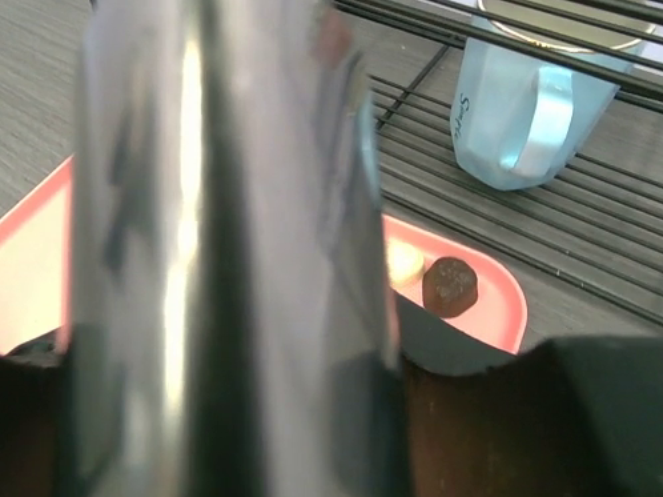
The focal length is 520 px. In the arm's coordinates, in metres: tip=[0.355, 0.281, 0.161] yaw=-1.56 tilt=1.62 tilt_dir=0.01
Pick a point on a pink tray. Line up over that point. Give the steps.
Pink tray: at (0, 296)
Where the gripper would land: (283, 431)
Gap right in the image ≈ -0.166 m
Gap up in the image ≈ 0.078 m
Image right, in the arm's axes = (cos(yaw), sin(yaw)) = (cos(-1.56), sin(-1.56)) = (0.011, -1.000)
Image up, in the arm's axes = (-sin(yaw), cos(yaw)) = (1.000, 0.011)
Move = gap right × image right + gap up × image up = -0.166 × (0.011, -1.000) + 0.078 × (1.000, 0.011) = (0.076, 0.167) m
New position = tip + move = (0.355, 0.281) + (0.076, 0.167) = (0.431, 0.448) m
Length of the move = √(0.076² + 0.167²) = 0.183 m
Lined up before the move (within 0.02 m)? 0.183 ≥ 0.02, so no
